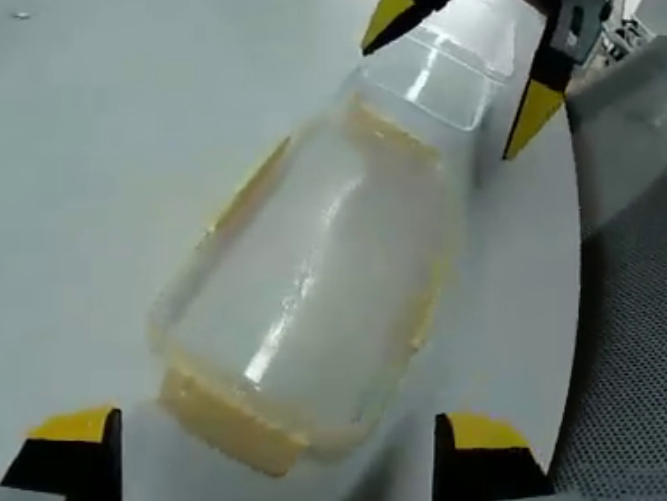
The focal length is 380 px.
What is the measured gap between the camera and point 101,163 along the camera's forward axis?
0.186m

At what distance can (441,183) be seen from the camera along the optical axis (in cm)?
22.9

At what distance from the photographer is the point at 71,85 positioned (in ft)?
0.699

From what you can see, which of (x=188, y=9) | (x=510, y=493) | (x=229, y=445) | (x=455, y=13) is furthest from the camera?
(x=455, y=13)

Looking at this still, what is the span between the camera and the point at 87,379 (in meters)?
0.134

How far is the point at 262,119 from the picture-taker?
0.225 metres

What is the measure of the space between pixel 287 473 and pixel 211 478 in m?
0.032

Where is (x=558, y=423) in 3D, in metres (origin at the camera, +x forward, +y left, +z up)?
(0.169, -0.131, -0.098)

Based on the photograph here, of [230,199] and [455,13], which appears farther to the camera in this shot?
[455,13]

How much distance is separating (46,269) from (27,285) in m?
0.014

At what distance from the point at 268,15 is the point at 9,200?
0.270m

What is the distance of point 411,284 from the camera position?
0.190 metres

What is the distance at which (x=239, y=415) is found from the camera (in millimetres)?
144

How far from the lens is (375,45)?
0.692 ft

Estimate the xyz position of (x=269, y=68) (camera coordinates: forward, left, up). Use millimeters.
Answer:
(253, 44, 135)

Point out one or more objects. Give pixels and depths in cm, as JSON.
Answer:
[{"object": "round white table", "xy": [23, 158], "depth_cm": 17.7}]

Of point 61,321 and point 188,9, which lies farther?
point 188,9
